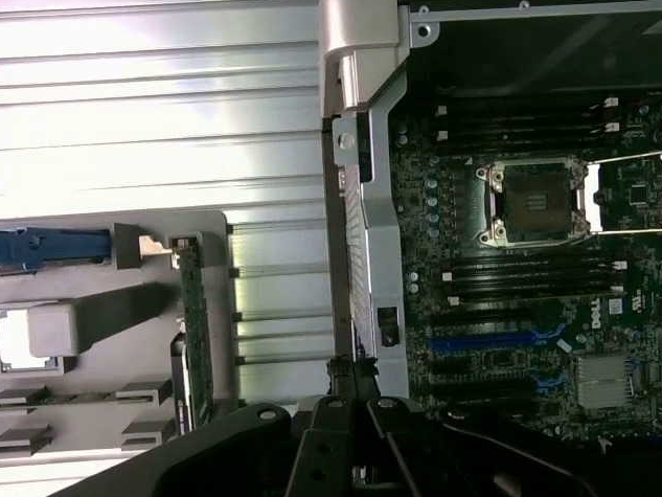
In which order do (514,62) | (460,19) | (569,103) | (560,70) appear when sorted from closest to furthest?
1. (460,19)
2. (514,62)
3. (560,70)
4. (569,103)

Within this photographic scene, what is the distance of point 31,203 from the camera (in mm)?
368

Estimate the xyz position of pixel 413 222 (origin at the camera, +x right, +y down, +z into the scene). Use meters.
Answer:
(0.071, -0.022, 0.353)

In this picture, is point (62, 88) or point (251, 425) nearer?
point (251, 425)

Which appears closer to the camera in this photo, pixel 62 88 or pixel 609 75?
pixel 609 75

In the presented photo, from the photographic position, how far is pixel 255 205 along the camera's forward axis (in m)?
0.368

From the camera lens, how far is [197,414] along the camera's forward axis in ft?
0.975

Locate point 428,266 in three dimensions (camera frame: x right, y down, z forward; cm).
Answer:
(8.3, 1.5, 35.4)

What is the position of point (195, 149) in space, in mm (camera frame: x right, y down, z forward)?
(-121, -89, 367)

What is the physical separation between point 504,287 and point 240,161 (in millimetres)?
256

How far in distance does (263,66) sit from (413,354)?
0.937 feet

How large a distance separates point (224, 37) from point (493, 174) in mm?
265

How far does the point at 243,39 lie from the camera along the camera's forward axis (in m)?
0.365

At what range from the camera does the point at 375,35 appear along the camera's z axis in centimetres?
20.1

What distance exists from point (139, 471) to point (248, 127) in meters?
0.329

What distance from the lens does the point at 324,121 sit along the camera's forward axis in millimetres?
327

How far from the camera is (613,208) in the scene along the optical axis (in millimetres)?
357

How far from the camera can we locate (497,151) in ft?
1.155

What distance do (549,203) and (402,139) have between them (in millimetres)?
140

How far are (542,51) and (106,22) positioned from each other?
1.179 feet

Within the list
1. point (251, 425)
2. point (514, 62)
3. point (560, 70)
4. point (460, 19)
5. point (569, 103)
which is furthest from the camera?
point (569, 103)

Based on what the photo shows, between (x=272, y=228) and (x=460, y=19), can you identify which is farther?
(x=272, y=228)

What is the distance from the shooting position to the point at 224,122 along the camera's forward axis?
367 mm
